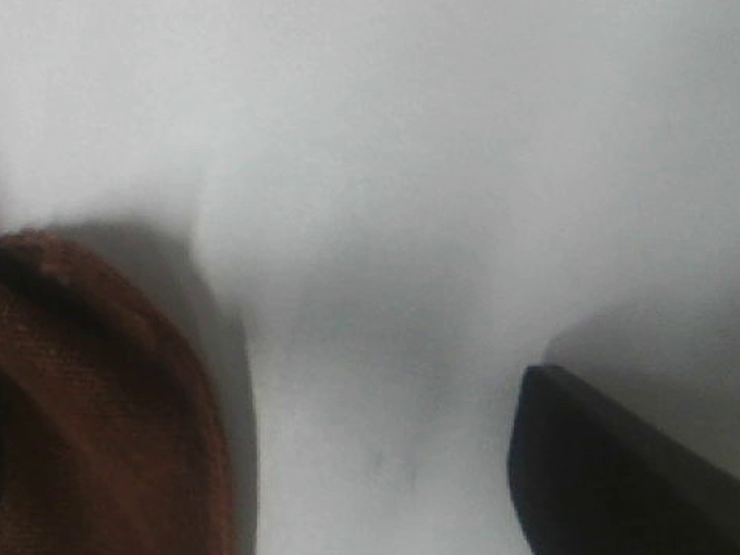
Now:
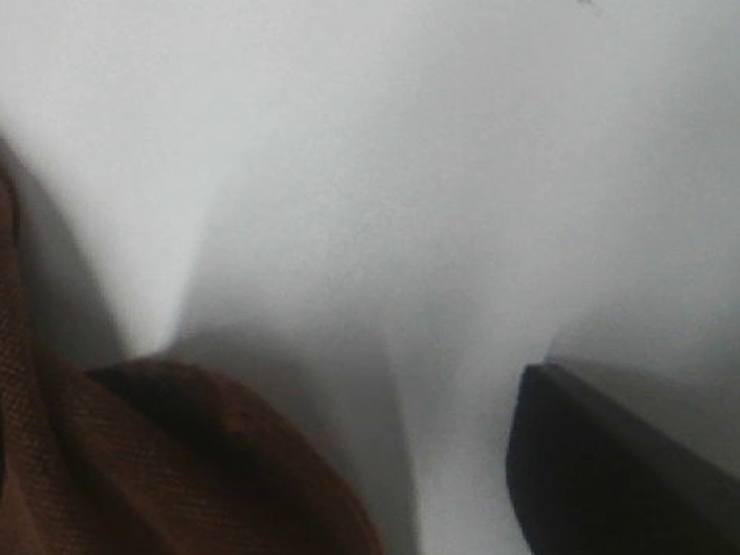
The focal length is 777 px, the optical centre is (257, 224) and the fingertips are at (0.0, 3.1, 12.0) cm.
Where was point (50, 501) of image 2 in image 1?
out of view
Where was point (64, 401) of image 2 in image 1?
out of view
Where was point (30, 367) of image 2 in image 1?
out of view
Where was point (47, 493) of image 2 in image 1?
out of view
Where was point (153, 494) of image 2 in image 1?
[23, 361]
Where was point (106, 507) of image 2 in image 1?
out of view
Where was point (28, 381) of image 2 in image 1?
out of view
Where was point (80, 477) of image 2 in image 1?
out of view
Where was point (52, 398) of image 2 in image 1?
out of view
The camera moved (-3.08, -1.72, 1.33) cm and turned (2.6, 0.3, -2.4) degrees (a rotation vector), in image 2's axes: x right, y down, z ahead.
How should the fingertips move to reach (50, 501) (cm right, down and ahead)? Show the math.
Same point in image 1: out of view, so can't triangulate
Depth by eye ≈ 13.2 cm
Right of the camera = (x - centre x) · depth / focal length = (50 - 257) · 13.2 / 777 = -3.5 cm
Down from the camera = (y - centre y) · depth / focal length = (501 - 224) · 13.2 / 777 = 4.7 cm
From the fingertips = (right, down, depth) - fingertips = (-3.5, 4.7, 13.2) - (0.0, 3.1, 12.0) = (-3.5, 1.6, 1.2) cm
Is that point where the fingertips would close? no
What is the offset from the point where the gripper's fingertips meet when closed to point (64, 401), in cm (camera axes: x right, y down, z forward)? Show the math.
Same point in image 1: out of view, so can't triangulate
Depth by eye ≈ 13.3 cm
Right of the camera = (x - centre x) · depth / focal length = (64 - 257) · 13.3 / 777 = -3.3 cm
Down from the camera = (y - centre y) · depth / focal length = (401 - 224) · 13.3 / 777 = 3.0 cm
From the fingertips = (right, down, depth) - fingertips = (-3.3, 3.0, 13.3) - (0.0, 3.1, 12.0) = (-3.3, -0.1, 1.3) cm
Is that point where the fingertips would close? maybe
